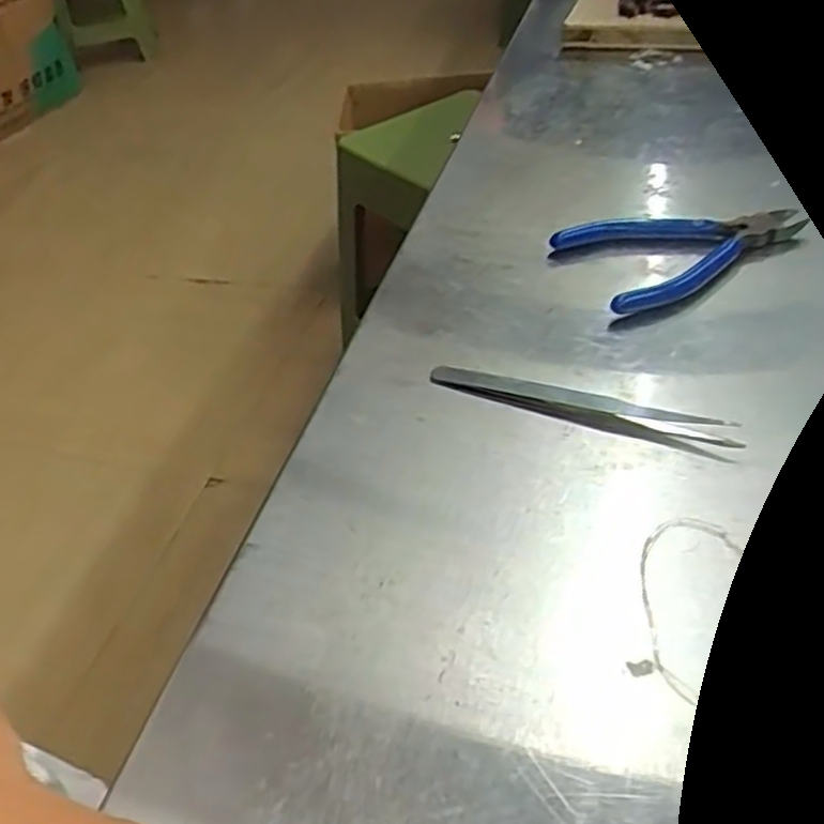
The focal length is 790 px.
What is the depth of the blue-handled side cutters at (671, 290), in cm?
41.5
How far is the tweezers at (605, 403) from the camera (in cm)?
32.9
